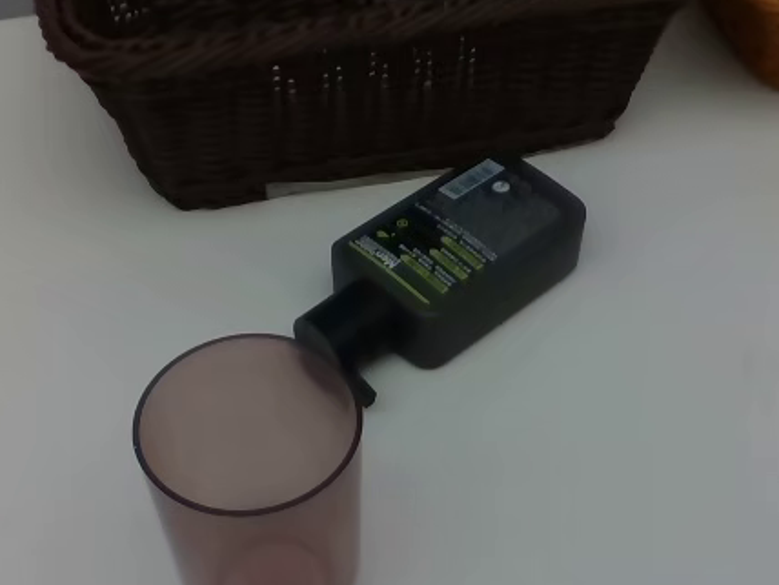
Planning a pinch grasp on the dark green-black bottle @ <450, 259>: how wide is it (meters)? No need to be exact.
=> 0.07 meters
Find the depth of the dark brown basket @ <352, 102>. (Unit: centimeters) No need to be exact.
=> 50 centimeters
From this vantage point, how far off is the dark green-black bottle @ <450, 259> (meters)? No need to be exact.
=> 0.46 meters
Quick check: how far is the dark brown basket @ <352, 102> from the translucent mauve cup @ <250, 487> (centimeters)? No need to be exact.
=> 20 centimeters
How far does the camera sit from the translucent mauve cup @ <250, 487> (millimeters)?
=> 392 millimeters
